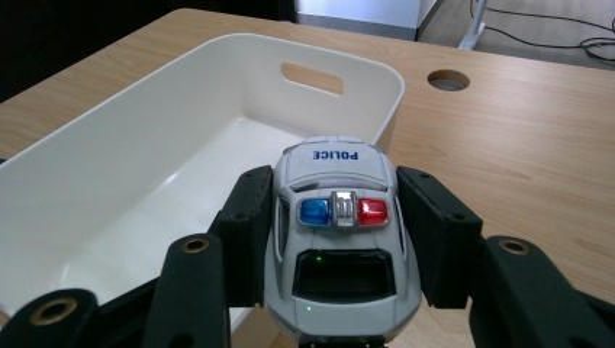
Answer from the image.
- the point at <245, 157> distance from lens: 0.32 metres
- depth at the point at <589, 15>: 1.75 metres
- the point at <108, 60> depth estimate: 0.51 metres
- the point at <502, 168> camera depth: 0.29 metres
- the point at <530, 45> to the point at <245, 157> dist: 1.88 metres
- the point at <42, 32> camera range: 0.98 metres
